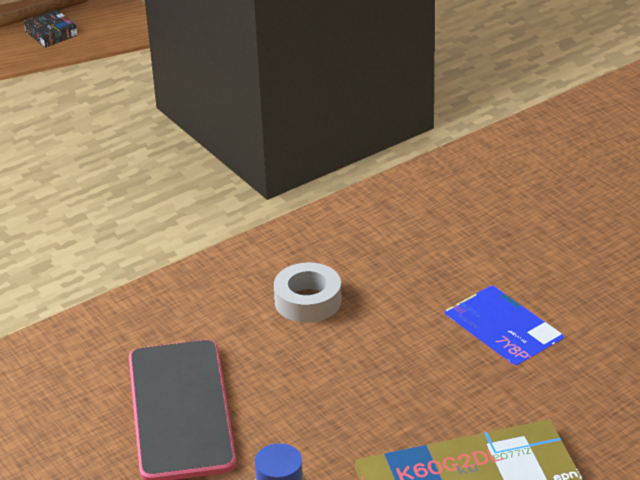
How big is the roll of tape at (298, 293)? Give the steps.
Physical size ≈ 5.3 cm
Opposite edges: (274, 293), (340, 293)
Size in the image = 340 - 274 = 66 px
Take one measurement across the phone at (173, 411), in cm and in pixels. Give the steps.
Physical size ≈ 7.0 cm
Opposite edges: (135, 416), (227, 405)
Size in the image = √((227 - 135)² + (416 - 405)²) = 93 px
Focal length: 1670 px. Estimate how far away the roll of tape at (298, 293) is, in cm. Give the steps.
Depth = focal length · physical size / size in the image = 1670 · 5.3 / 66 = 134.1 cm
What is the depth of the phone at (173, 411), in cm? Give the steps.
Depth = focal length · physical size / size in the image = 1670 · 7.0 / 93 = 125.7 cm
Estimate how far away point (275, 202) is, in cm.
287.1
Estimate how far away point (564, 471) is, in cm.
119.5
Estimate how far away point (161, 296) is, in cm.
138.5
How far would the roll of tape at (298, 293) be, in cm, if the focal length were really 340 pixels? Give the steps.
Depth = focal length · physical size / size in the image = 340 · 5.3 / 66 = 27.3 cm
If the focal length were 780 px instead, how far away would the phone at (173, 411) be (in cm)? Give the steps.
Depth = focal length · physical size / size in the image = 780 · 7.0 / 93 = 58.7 cm
